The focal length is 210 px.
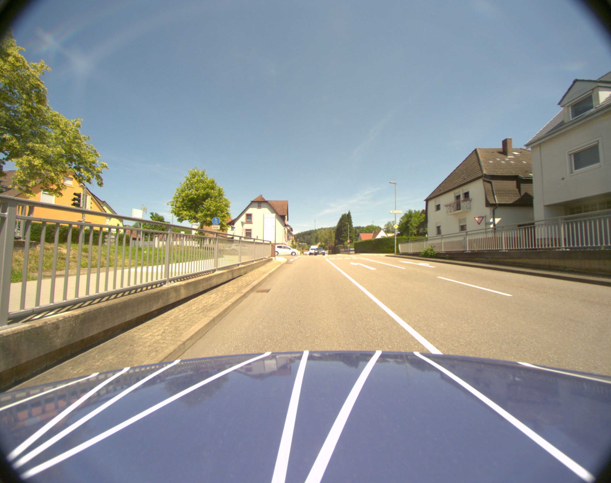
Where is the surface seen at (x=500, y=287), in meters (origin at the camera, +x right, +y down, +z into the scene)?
(6.34, 1.42, 7.03)

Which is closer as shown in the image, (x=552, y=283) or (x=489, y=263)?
(x=552, y=283)

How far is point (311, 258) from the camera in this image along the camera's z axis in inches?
894

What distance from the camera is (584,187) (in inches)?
482

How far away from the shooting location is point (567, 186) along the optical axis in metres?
13.0

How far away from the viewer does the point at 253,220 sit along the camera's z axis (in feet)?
128

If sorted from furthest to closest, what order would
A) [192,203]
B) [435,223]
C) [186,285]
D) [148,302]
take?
[435,223]
[192,203]
[186,285]
[148,302]

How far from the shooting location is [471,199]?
20139mm

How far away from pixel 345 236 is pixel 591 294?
217 feet

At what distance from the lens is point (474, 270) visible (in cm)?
1073

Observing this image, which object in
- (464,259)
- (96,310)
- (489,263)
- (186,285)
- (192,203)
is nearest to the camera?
(96,310)

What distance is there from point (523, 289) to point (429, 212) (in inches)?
888

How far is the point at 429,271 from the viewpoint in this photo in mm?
11190

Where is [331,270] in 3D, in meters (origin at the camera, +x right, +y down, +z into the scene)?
(1.43, 1.53, 12.22)

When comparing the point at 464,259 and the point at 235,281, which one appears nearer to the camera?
the point at 235,281

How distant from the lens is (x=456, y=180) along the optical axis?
22.9 meters

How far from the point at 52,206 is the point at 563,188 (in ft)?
149

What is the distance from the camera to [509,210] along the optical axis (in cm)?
1821

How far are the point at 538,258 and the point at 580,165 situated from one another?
8.98m

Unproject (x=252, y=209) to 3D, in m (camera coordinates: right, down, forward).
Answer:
(-9.95, -6.33, 39.07)

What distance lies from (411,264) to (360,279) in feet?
23.6

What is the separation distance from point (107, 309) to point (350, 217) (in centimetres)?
7259

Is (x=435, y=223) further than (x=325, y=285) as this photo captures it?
Yes
